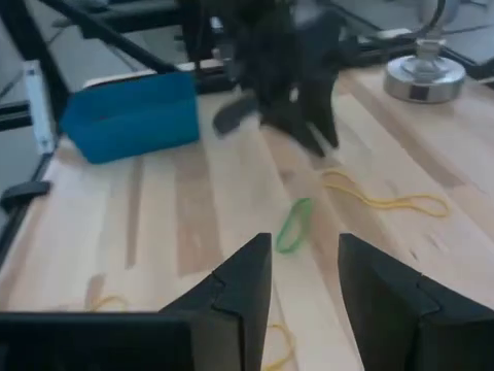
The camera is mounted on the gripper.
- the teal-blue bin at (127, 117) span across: 174mm
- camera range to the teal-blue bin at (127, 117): 449mm
